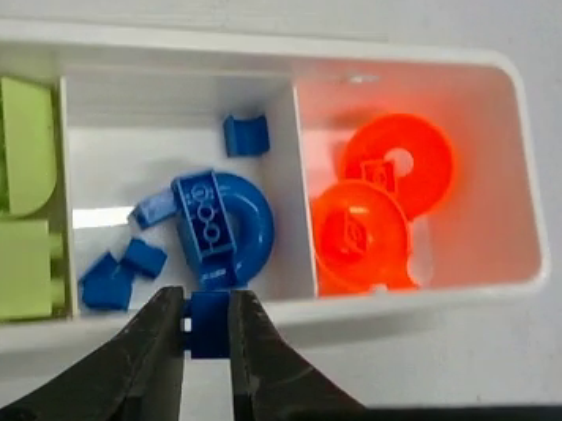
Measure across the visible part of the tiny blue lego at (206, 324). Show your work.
True size ≈ 1.6 cm
Edge pixels: (206, 292), (206, 358)
Size in the image = 358 - 292 = 66 px
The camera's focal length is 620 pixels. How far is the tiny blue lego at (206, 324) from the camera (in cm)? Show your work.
Distance from the camera = focal length × true size / size in the image = 620 × 1.6 / 66 = 15.0 cm
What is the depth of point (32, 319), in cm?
20.5
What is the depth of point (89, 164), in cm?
24.5
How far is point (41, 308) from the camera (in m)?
0.20
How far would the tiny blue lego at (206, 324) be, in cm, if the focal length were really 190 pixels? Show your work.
Distance from the camera = focal length × true size / size in the image = 190 × 1.6 / 66 = 4.6 cm
